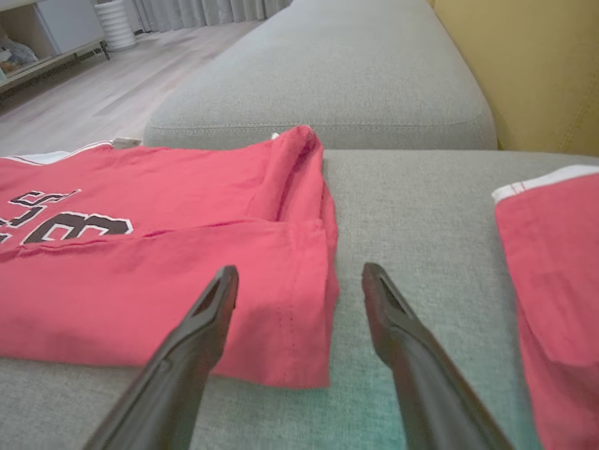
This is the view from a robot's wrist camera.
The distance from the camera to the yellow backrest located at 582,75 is 33.6 centimetres.
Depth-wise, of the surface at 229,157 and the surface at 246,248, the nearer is the surface at 246,248.
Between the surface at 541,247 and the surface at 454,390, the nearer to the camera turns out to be the surface at 454,390.
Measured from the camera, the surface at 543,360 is 10.9 centimetres away.
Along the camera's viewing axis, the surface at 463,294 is 15.2 centimetres out.
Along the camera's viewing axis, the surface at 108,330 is 13.5 centimetres out.
